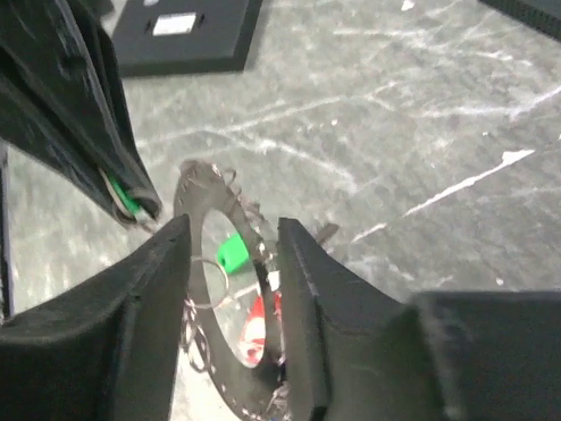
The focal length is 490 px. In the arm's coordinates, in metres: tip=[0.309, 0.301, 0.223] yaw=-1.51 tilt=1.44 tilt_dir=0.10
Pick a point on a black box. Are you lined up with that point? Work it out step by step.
Black box: pixel (183, 31)
Going straight down, the gripper lands at: (353, 362)
Error right in the picture ≈ -0.132 m
Error up in the picture ≈ 0.322 m
Picture right, in the arm's axes = (cos(yaw), sin(yaw)) = (cos(-1.51), sin(-1.51)) = (0.061, -0.998)
Picture up, in the arm's axes = (-sin(yaw), cos(yaw)) = (0.998, 0.061)
Move = error right × picture right + error up × picture up = -0.132 × (0.061, -0.998) + 0.322 × (0.998, 0.061) = (0.313, 0.151) m
Goal = tip + move = (0.309, 0.301) + (0.313, 0.151) = (0.622, 0.452) m
Length of the move = √(0.313² + 0.151²) = 0.348 m
Lined up (within 0.02 m)? 0.348 ≥ 0.02, so no
